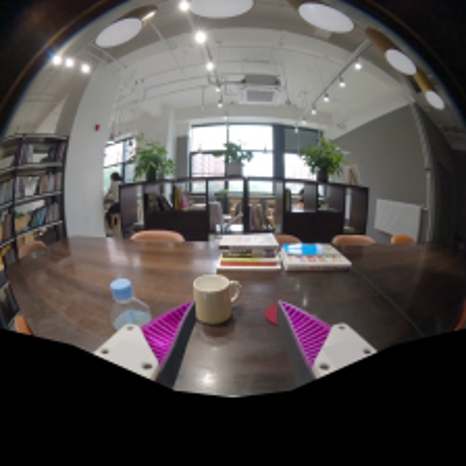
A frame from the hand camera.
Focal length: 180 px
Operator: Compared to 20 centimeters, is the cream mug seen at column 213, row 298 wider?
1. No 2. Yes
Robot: 1
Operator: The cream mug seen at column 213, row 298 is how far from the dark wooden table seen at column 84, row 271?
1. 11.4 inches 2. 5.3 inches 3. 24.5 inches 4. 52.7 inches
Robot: 3
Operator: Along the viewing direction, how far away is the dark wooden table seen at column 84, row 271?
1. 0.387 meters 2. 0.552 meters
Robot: 2
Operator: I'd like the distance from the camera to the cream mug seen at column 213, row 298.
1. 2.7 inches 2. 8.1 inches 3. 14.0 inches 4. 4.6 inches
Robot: 3
